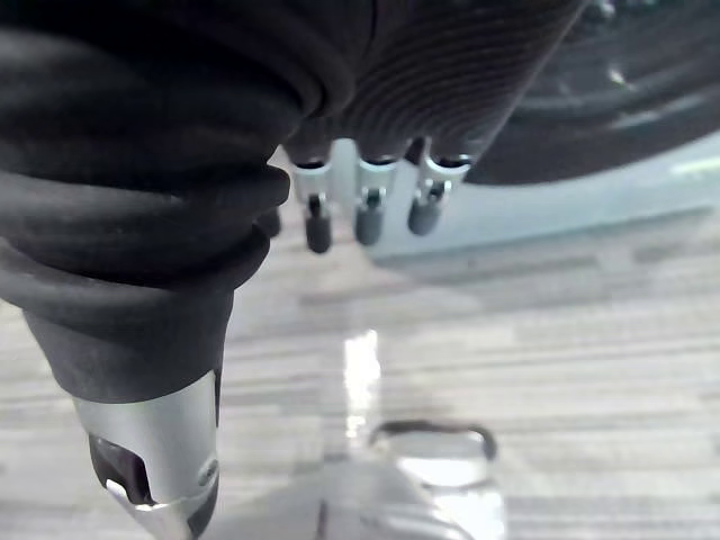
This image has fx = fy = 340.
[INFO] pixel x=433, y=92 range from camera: 7 cm.
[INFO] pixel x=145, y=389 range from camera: 6 cm.
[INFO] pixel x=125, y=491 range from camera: 8 cm.
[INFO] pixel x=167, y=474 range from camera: 8 cm.
